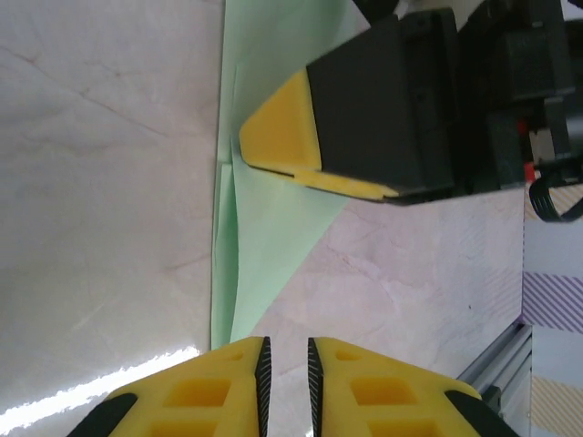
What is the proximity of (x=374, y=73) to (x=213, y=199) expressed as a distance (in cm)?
7.8

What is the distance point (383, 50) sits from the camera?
0.118 meters

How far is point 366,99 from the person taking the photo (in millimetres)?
118

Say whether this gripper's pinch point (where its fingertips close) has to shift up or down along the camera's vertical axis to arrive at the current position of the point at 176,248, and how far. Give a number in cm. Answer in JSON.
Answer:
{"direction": "up", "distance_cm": 2.4}

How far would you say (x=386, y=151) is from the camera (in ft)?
0.387

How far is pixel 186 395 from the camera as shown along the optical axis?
0.226 ft

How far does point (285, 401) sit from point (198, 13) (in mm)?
183

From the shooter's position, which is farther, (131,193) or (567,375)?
(567,375)

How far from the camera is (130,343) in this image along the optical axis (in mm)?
125

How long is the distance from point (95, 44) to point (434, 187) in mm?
121

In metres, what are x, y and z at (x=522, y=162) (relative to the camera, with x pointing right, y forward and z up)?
(0.071, 0.107, 0.017)

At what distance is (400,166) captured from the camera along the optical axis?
0.118 m

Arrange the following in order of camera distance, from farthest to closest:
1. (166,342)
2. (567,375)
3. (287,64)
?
(567,375) → (287,64) → (166,342)

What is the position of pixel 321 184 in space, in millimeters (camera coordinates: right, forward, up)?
(15, 160, 16)

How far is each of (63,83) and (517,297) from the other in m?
0.600

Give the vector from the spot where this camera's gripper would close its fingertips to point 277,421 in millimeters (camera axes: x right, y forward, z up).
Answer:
(-5, 85, -66)

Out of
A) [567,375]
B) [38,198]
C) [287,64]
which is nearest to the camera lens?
[38,198]

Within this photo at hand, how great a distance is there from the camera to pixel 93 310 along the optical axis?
0.382ft

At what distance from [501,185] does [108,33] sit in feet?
0.440

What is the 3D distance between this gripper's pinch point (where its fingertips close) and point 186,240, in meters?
0.067

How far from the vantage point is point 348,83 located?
0.119 m

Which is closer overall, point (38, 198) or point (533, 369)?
point (38, 198)

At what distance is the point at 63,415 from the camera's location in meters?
0.111

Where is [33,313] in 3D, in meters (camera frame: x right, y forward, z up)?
(-0.075, 0.105, -0.028)

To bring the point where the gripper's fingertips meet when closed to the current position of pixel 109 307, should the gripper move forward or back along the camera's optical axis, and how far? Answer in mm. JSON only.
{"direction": "forward", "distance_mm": 27}

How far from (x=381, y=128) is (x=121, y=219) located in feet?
0.305
